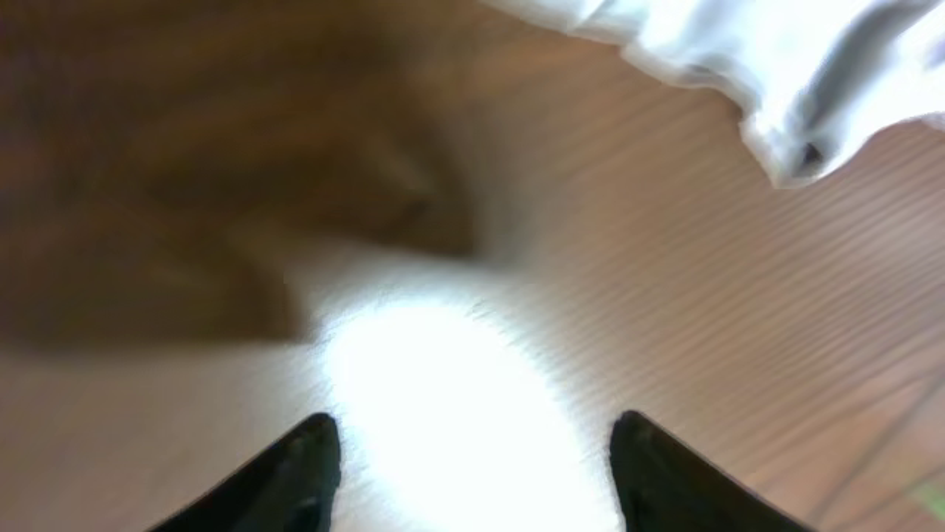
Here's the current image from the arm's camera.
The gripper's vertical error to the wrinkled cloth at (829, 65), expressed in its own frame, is 6.4 cm up.
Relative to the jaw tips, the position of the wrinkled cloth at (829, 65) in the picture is higher.
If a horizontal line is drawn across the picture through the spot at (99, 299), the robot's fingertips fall below it.
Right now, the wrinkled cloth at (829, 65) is 14.4 cm from the gripper tips.
